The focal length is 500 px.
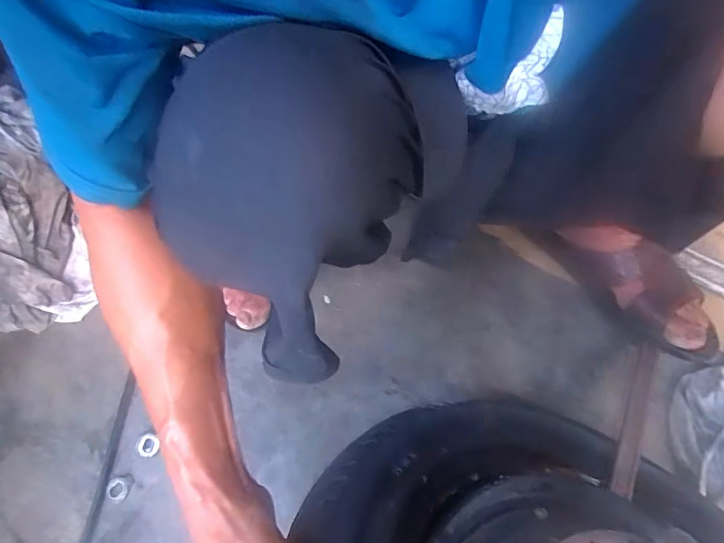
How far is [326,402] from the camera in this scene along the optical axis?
53.5cm

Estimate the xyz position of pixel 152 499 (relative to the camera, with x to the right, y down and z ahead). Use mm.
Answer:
(-203, 220, 468)

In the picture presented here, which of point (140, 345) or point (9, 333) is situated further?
point (9, 333)

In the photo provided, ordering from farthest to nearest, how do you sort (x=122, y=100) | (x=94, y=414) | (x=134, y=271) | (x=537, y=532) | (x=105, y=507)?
(x=94, y=414) > (x=105, y=507) > (x=537, y=532) > (x=134, y=271) > (x=122, y=100)

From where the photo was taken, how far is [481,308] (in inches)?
22.17

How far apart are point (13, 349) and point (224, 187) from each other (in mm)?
417

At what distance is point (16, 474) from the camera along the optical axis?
18.62 inches

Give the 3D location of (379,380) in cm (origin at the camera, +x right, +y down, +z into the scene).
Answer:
(1.8, 11.7, 54.3)

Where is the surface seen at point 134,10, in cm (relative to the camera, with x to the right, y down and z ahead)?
(-9.6, -11.0, 20.4)

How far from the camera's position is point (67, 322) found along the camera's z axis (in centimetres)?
54.8

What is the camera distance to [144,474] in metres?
0.48

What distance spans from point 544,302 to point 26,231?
588mm

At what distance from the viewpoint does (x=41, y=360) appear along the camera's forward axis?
1.724 feet

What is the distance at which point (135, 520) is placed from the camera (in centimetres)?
45.7

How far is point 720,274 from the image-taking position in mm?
594

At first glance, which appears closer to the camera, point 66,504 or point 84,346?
point 66,504

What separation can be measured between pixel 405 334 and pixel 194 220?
0.33 meters

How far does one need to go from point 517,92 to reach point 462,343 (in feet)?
1.02

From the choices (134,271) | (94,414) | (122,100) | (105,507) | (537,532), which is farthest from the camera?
(94,414)

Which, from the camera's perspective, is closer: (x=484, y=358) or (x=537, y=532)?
(x=537, y=532)

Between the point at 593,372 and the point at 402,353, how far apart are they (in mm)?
193

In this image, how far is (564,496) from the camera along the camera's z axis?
376 mm

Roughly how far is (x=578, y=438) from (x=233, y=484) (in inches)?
11.89
